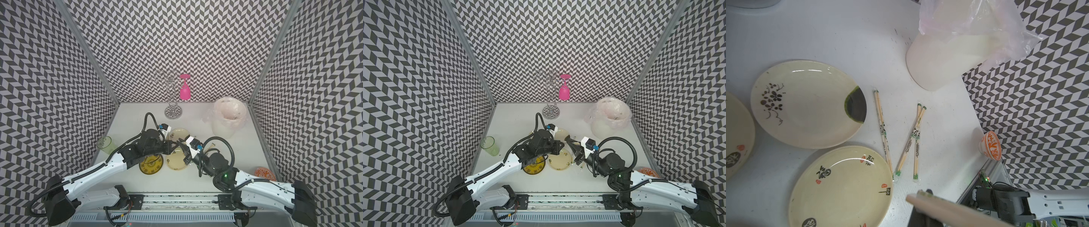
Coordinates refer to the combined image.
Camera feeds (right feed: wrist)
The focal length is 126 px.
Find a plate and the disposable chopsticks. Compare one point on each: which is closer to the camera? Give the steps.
Plate: pixel (804, 117), depth ≈ 22.0 cm
Disposable chopsticks: pixel (951, 208), depth ≈ 6.8 cm
Depths: 6.8 < 22.0
Closer to the camera: disposable chopsticks
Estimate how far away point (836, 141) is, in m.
0.233
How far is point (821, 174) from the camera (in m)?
0.211
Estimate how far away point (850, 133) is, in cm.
25.0
